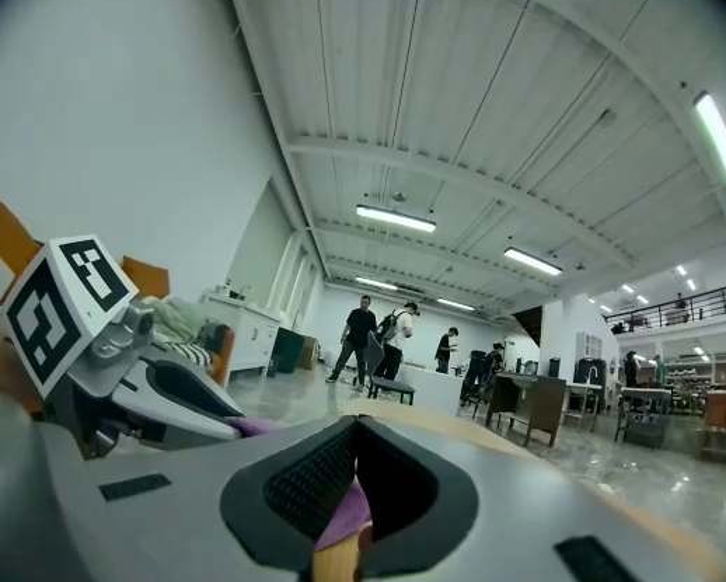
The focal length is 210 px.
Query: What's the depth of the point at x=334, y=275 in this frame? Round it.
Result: roughly 514cm
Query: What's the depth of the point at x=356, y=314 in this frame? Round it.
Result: roughly 347cm
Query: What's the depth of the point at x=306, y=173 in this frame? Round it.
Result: roughly 293cm
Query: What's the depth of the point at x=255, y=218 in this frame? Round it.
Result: roughly 260cm
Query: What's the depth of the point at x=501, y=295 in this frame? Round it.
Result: roughly 467cm
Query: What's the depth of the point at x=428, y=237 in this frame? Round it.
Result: roughly 383cm
